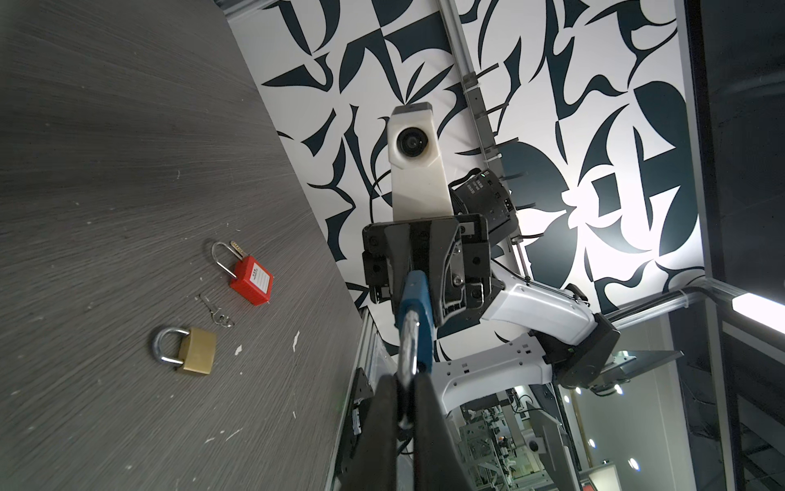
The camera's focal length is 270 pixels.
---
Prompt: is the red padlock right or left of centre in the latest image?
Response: Left.

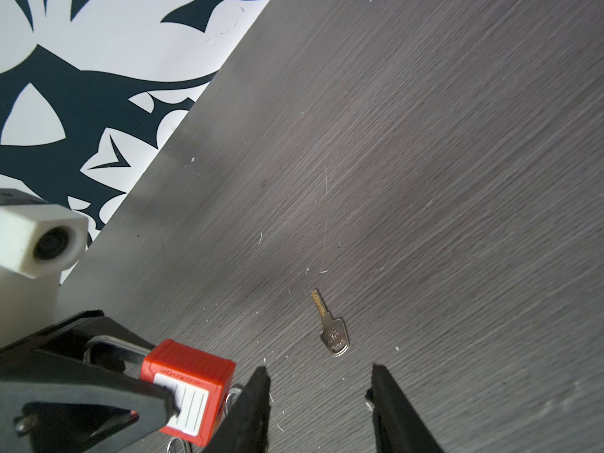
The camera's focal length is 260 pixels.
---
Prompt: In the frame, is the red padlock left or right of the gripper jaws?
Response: Left.

